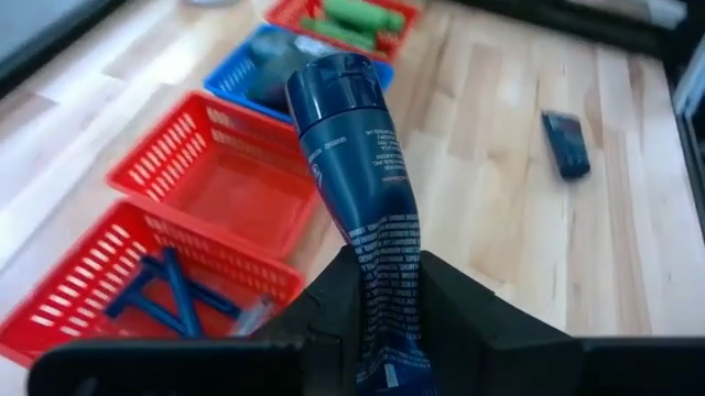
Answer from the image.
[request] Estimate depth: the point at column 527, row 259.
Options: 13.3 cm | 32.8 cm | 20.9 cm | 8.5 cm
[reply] 32.8 cm
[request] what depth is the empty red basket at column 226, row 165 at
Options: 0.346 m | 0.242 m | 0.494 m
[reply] 0.346 m
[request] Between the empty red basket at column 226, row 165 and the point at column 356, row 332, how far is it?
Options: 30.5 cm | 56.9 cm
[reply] 30.5 cm
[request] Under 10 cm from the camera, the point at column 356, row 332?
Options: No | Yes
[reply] Yes
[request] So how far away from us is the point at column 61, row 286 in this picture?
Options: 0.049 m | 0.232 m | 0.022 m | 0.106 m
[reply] 0.232 m
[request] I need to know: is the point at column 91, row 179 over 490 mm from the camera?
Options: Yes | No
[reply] No
